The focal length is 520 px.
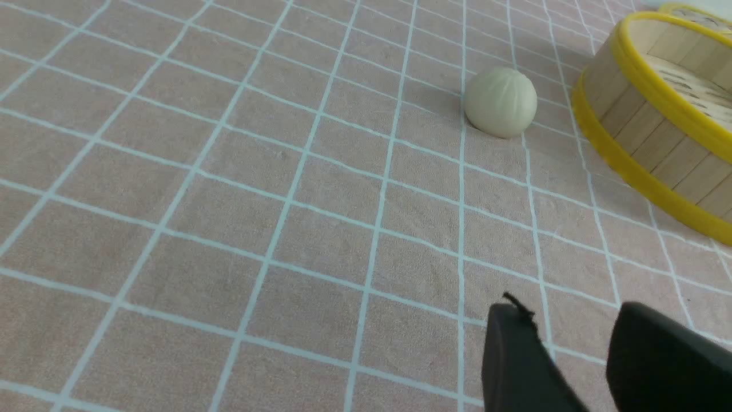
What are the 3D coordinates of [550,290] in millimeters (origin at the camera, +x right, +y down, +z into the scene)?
(98, 43, 282)

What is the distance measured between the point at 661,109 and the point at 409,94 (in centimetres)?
16.8

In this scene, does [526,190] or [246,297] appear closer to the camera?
[246,297]

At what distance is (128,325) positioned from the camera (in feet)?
0.64

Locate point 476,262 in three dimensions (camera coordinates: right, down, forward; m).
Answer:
(0.057, 0.027, 0.278)

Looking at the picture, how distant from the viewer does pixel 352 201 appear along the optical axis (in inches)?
10.97

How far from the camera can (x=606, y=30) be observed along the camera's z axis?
573 mm

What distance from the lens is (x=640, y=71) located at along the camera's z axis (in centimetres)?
36.3

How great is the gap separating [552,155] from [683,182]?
0.280 feet

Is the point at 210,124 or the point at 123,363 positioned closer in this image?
the point at 123,363

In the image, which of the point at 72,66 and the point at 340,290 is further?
the point at 72,66

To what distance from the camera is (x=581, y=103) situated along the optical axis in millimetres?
419

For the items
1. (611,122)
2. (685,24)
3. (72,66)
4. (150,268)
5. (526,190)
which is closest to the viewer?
(150,268)

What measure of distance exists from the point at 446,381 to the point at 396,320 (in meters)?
0.03

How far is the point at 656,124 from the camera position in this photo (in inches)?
13.83

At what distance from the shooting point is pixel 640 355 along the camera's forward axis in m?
0.10

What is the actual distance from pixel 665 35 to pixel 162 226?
444mm

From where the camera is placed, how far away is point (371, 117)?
0.33 metres

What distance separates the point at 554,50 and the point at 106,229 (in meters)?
0.43

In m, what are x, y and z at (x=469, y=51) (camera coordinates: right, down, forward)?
(0.083, -0.136, 0.435)

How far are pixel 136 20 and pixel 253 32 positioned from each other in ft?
0.23

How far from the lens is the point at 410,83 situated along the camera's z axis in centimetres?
37.4

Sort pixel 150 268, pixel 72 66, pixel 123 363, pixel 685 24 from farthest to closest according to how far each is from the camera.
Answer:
1. pixel 685 24
2. pixel 72 66
3. pixel 150 268
4. pixel 123 363
